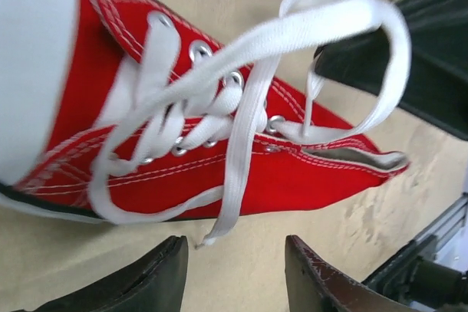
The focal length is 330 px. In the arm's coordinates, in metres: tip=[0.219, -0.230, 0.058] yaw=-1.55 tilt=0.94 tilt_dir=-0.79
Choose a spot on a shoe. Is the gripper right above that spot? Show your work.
Shoe: at (106, 119)
Going straight down, the gripper lands at: (179, 218)
Error right in the image ≈ -0.049 m
Error up in the image ≈ 0.055 m
Image right, in the arm's axes = (cos(yaw), sin(yaw)) = (cos(-1.55), sin(-1.55)) = (0.021, -1.000)
Image up, in the arm's axes = (-sin(yaw), cos(yaw)) = (1.000, 0.021)
Move = error right · image right + error up · image up = -0.049 · (0.021, -1.000) + 0.055 · (1.000, 0.021) = (0.054, 0.050) m
Target = tip + move = (0.219, -0.230) + (0.054, 0.050) = (0.273, -0.180) m
Length of the move = √(0.054² + 0.050²) = 0.074 m
Lined up (within 0.02 m)? 0.074 ≥ 0.02, so no
